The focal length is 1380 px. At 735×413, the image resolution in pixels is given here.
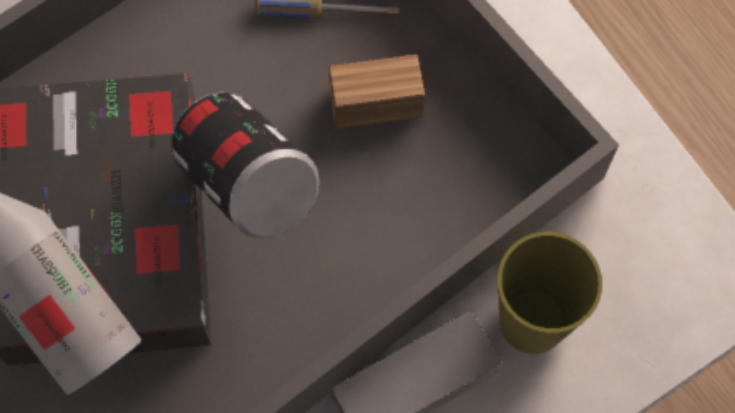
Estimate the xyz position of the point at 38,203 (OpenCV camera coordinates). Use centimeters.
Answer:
(-25.6, -0.3, 109.4)

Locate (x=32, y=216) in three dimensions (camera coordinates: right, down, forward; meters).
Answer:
(-0.240, 0.007, 1.002)

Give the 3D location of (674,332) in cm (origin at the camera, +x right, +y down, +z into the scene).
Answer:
(25.2, 10.4, 112.2)

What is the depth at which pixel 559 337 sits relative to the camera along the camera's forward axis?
1.039m

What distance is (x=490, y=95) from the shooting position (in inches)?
46.95

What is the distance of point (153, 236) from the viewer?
1.085 metres

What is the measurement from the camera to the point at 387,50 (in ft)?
3.960

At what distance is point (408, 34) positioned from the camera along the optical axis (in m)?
1.213

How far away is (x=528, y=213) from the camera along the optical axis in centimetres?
107.8

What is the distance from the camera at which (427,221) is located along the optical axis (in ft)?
3.780

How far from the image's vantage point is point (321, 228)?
1.150 meters

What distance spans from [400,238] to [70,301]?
286 mm

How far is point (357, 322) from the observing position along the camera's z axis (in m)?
1.122
